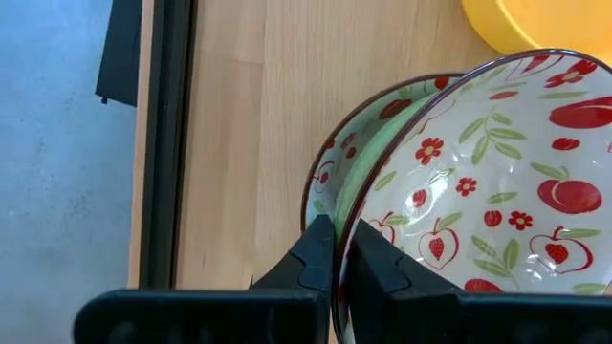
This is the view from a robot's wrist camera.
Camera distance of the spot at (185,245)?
234 millimeters or so.
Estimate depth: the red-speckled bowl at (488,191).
Roughly 144 millimeters from the viewpoint.
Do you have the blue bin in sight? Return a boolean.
False
